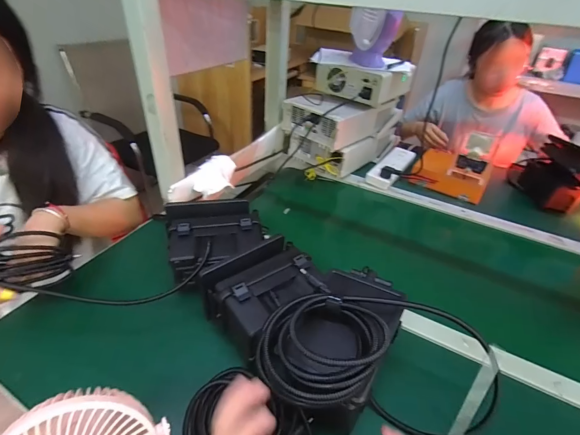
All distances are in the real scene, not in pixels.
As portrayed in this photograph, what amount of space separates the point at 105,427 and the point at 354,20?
41.57 inches

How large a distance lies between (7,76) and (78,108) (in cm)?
124.0

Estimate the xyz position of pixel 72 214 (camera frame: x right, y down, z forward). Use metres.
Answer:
(-0.412, -0.005, 0.607)

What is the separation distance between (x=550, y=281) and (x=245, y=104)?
1723 millimetres

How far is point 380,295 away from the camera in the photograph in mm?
449

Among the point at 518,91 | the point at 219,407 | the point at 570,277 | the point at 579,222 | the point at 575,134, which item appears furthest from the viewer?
the point at 575,134

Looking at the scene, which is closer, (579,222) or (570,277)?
(579,222)

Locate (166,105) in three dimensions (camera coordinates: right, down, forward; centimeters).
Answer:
(-23.9, -21.7, 62.0)

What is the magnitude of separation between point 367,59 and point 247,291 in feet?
2.530

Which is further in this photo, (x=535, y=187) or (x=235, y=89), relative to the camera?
(x=235, y=89)

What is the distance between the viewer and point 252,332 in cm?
43.8

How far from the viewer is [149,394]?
0.609m

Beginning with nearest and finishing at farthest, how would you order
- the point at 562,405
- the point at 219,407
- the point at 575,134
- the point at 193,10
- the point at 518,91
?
1. the point at 219,407
2. the point at 562,405
3. the point at 193,10
4. the point at 518,91
5. the point at 575,134

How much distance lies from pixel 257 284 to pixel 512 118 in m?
1.115

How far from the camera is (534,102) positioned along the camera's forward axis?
3.561ft

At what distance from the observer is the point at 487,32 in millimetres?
970

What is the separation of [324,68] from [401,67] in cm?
22.5

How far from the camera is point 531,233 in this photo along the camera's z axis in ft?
2.541

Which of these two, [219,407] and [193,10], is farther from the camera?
[193,10]

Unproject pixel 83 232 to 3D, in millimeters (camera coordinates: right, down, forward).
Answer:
(-416, 31, 646)

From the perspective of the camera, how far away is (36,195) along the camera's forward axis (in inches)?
25.00

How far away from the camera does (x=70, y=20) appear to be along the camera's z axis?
61.14 inches

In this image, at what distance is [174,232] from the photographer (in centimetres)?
58.4
